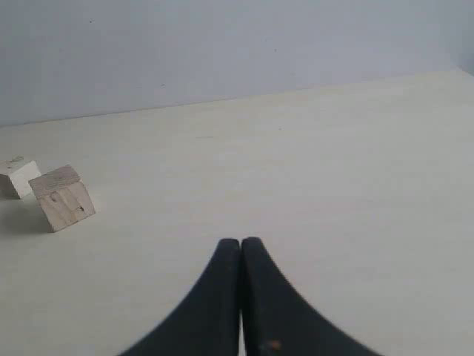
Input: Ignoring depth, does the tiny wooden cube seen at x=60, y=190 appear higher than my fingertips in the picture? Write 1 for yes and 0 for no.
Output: 1
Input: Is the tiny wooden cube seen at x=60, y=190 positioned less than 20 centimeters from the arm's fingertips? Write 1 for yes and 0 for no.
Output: 0
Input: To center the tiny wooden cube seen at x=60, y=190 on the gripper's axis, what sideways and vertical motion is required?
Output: 19.0 centimeters left, then 9.5 centimeters down
